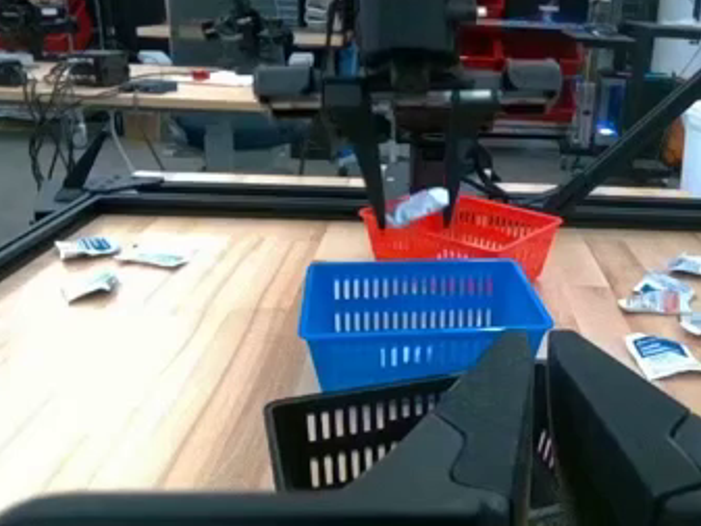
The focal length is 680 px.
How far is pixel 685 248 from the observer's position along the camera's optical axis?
67.5 centimetres

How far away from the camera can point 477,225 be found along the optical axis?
25.03 inches

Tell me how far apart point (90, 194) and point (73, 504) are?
2.813ft

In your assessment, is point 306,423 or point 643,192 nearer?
point 306,423

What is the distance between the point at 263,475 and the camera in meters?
0.386

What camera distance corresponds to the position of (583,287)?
58.9 cm

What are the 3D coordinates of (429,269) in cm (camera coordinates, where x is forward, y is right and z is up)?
(49.1, 5.9, -0.4)

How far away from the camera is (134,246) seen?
723 mm

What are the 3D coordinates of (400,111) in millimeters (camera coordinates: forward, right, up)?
(397, 30, 90)

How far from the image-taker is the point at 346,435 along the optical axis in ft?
1.104

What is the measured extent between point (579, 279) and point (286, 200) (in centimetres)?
36.1

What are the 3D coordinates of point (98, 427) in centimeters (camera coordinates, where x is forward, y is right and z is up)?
(43.5, -14.5, -9.7)

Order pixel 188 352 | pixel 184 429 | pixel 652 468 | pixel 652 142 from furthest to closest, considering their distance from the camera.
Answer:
pixel 652 142 → pixel 188 352 → pixel 184 429 → pixel 652 468

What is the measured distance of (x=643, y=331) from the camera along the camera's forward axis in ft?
1.654

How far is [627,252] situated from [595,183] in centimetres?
11.1

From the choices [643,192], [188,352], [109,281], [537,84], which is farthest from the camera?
[643,192]

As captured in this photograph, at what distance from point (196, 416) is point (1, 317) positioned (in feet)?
0.745

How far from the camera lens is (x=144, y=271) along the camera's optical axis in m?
0.663

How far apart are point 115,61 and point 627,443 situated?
1.944m

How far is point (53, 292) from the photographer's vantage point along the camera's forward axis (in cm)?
62.3

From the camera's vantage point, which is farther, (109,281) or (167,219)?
(167,219)

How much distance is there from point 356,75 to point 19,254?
438mm

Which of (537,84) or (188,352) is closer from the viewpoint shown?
(537,84)
